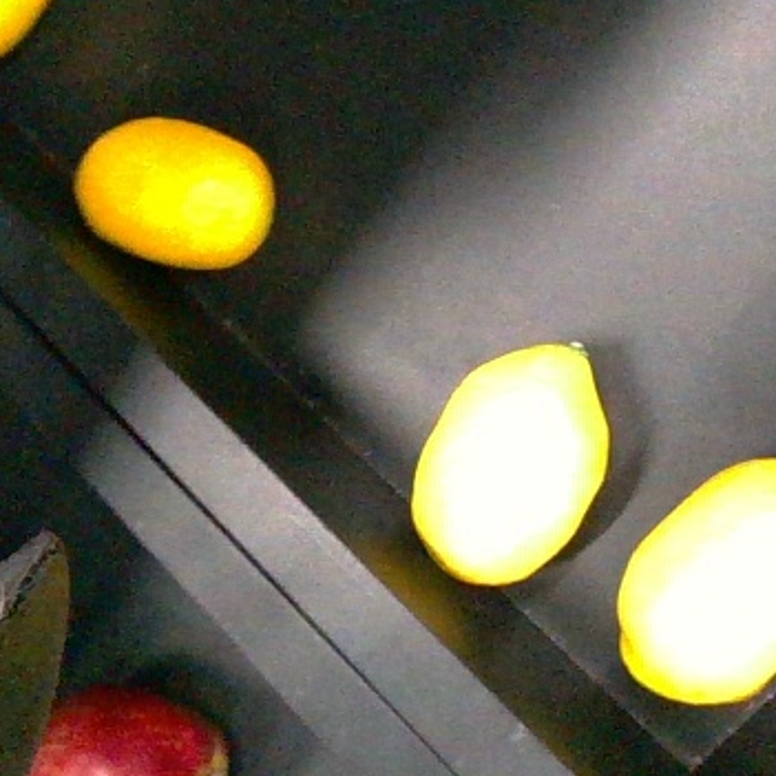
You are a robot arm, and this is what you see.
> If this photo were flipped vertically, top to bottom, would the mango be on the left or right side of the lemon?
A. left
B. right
A. left
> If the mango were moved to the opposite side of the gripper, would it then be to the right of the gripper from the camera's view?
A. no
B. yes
B. yes
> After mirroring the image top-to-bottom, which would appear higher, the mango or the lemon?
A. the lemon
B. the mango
A. the lemon
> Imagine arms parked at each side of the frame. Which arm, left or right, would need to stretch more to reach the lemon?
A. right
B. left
B. left
